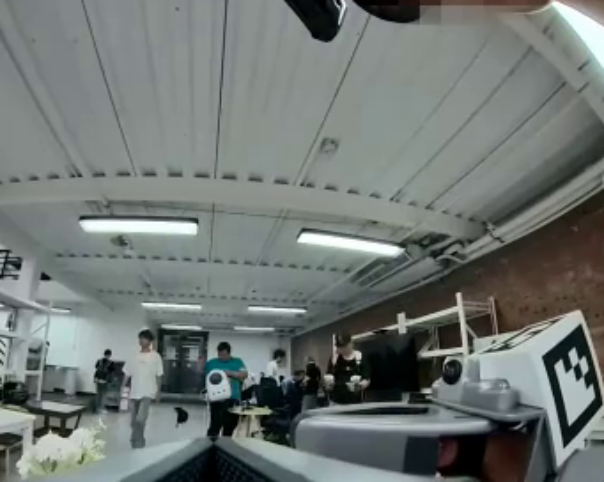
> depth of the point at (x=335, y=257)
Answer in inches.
170.0
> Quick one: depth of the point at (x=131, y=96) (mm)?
1562
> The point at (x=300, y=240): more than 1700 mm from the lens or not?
Yes
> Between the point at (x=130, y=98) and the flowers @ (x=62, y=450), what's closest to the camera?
flowers @ (x=62, y=450)
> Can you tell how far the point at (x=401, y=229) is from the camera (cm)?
356.2
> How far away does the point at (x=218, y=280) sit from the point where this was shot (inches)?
184.4
